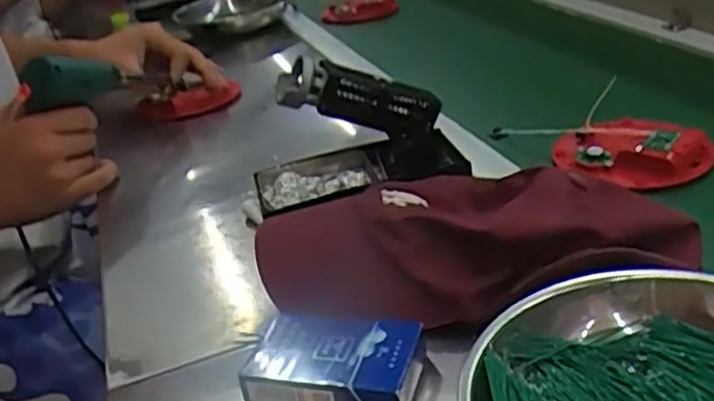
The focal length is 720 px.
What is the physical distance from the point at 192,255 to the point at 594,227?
47.4cm

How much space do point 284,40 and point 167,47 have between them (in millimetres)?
308

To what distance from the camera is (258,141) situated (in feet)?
2.913

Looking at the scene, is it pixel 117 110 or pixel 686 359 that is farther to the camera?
pixel 117 110

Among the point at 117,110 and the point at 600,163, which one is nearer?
the point at 600,163

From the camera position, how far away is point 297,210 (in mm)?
520

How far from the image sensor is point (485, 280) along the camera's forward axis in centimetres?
43.2

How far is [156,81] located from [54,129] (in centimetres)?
14.1

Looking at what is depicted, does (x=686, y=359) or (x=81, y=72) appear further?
(x=81, y=72)

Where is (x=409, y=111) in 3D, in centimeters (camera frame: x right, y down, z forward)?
(4.3, -7.2, 58.6)

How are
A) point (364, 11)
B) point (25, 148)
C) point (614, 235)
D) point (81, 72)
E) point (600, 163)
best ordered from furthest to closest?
point (364, 11)
point (81, 72)
point (25, 148)
point (600, 163)
point (614, 235)

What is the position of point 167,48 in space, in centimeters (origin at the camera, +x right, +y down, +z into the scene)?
(-24.0, -19.2, 91.9)

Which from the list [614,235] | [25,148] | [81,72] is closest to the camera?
[614,235]

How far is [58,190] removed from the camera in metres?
0.693

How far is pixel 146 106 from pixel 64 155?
0.530 feet

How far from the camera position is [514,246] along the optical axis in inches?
16.71

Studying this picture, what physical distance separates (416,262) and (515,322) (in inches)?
3.41

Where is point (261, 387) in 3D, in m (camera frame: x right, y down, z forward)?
(-0.050, 0.099, 0.382)

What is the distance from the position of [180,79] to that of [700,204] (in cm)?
61.9

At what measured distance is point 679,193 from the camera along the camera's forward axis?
1.805ft

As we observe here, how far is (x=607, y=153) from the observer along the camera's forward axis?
0.579m

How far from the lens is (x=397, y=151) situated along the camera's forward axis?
0.572 meters

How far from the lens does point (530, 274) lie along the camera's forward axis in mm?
417
